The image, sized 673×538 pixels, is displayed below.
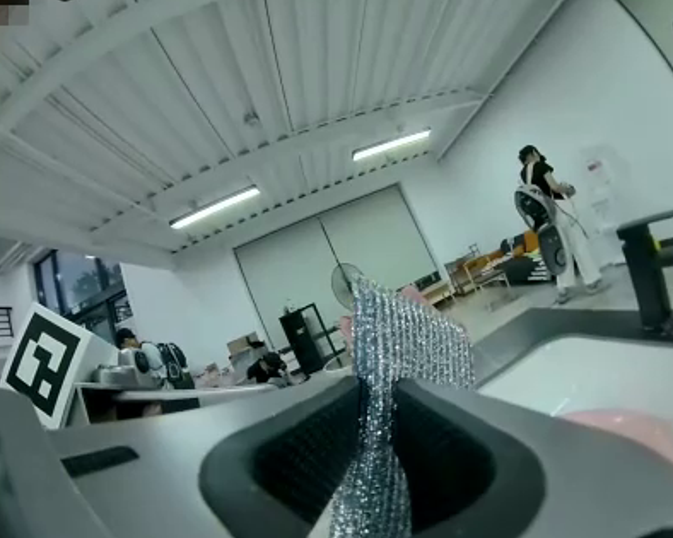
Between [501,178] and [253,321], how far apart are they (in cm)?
468.1

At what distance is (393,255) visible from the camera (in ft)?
15.122

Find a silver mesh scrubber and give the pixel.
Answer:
[398,339]

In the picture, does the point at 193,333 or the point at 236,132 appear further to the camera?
the point at 193,333

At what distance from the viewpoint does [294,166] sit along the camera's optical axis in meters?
3.426

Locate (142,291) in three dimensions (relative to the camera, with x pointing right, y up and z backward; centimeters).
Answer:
(-366.5, -44.4, -440.3)

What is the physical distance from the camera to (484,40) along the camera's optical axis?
1.869m

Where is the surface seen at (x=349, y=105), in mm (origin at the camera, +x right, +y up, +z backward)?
(96, 1776, -2498)

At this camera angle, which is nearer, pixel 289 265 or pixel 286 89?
pixel 286 89

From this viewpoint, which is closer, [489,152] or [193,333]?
[489,152]

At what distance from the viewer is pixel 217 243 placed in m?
4.526

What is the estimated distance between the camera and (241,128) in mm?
2307

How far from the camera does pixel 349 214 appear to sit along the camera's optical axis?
4.648 m

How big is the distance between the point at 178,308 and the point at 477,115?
5946 mm

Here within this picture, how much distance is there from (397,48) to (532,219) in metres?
1.999

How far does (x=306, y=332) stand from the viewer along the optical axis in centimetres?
401.7

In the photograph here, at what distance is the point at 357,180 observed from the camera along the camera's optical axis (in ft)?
15.015

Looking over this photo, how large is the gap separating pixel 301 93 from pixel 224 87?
70.7 cm
